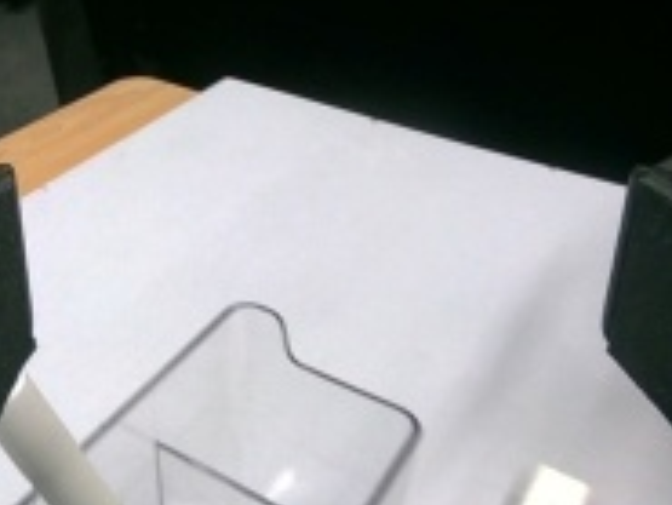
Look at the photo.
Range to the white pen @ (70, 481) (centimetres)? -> About 16.3 cm from the camera.
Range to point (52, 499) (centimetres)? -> About 16.4 cm from the camera.
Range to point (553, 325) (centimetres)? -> About 39.4 cm from the camera.
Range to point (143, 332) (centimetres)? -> About 36.6 cm from the camera.
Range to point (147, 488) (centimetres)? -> About 20.8 cm from the camera.
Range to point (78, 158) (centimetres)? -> About 52.5 cm from the camera.
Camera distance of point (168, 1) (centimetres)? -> Its depth is about 106.4 cm.
